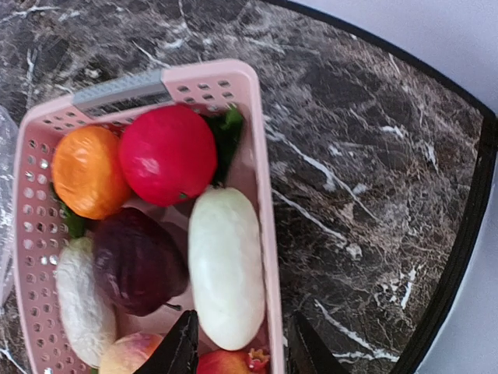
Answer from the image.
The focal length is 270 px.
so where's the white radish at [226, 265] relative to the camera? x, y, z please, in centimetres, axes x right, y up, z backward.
(-1.1, -5.2, -17.4)
